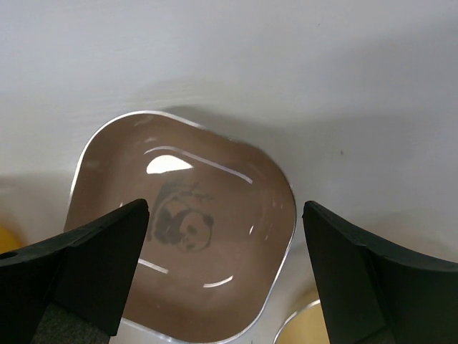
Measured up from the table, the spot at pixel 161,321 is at 2.4cm.
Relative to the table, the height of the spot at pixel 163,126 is 2.0cm.
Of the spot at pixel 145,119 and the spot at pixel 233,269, the spot at pixel 233,269 is lower.
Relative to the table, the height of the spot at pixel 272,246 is 1.7cm.
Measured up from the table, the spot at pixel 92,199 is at 1.8cm.
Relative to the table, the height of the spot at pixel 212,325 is 2.1cm.
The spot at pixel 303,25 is 0.0cm above the table.
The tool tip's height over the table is 5.7cm.
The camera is 20.2cm above the table.
